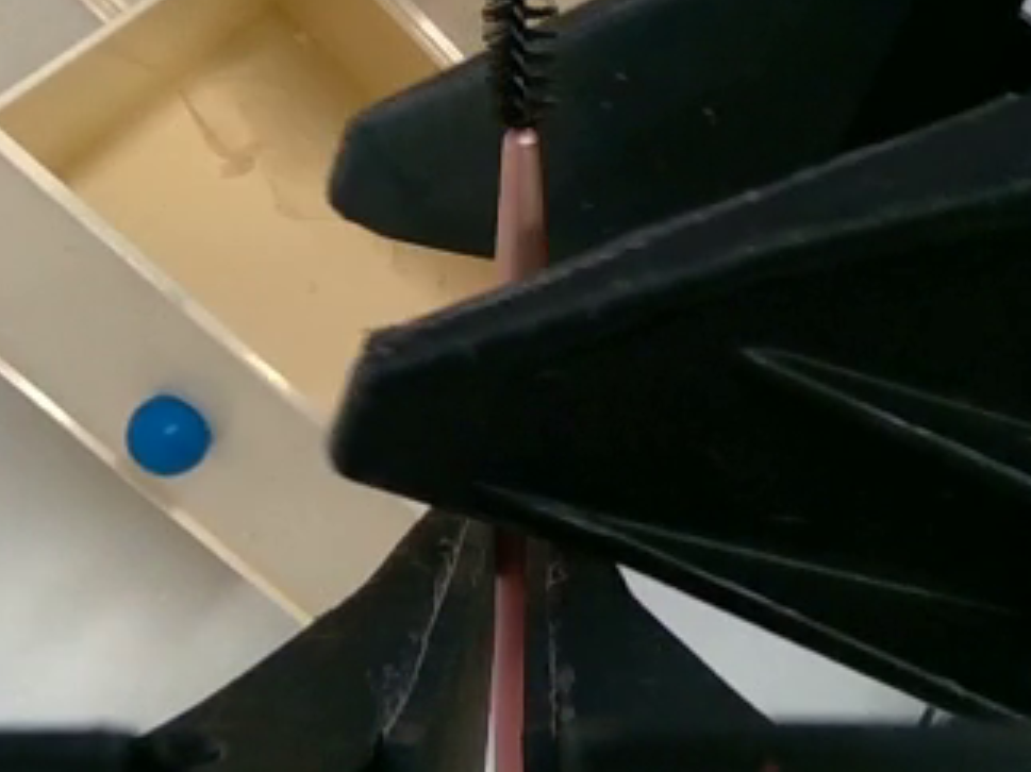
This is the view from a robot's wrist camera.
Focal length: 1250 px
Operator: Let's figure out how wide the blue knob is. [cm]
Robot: 1.8 cm
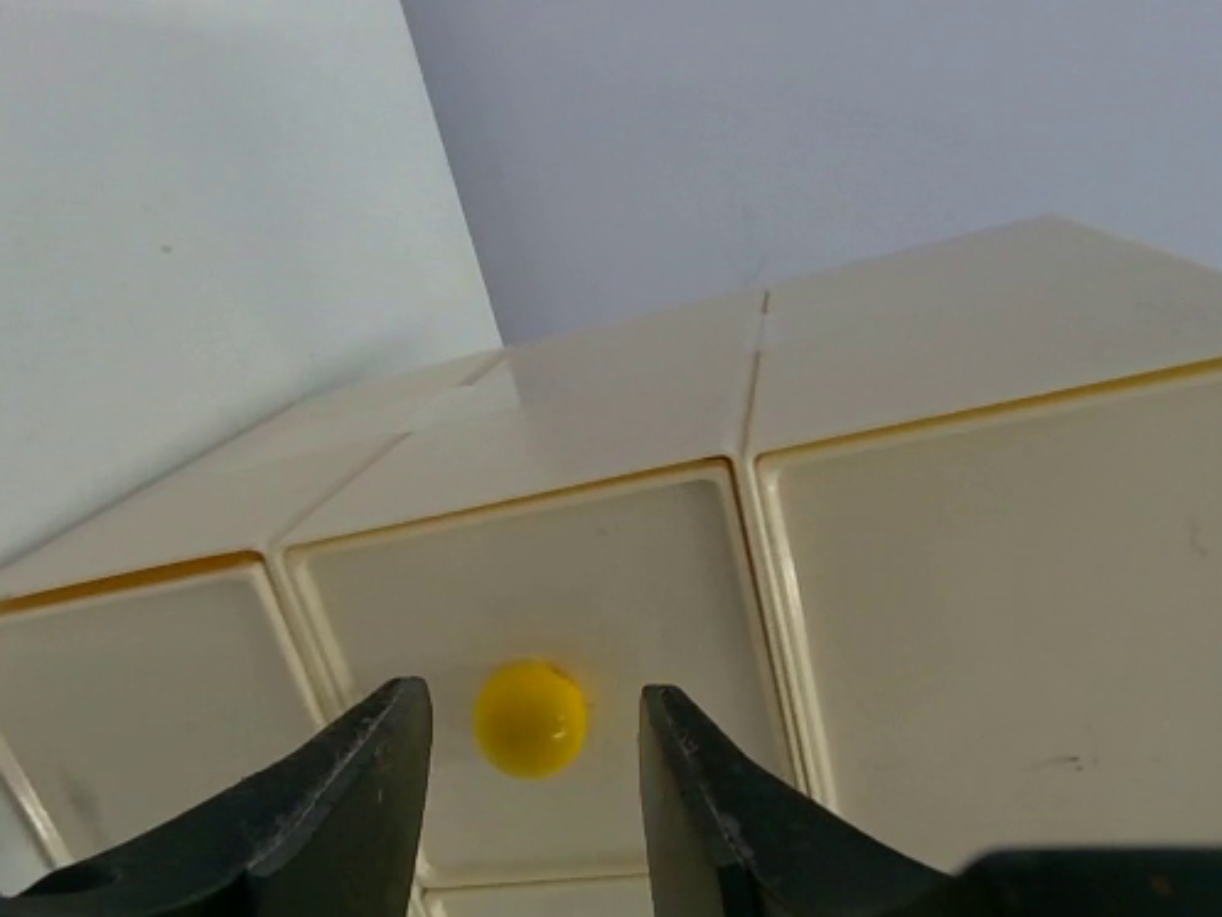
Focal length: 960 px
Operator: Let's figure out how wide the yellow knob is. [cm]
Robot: 1.9 cm
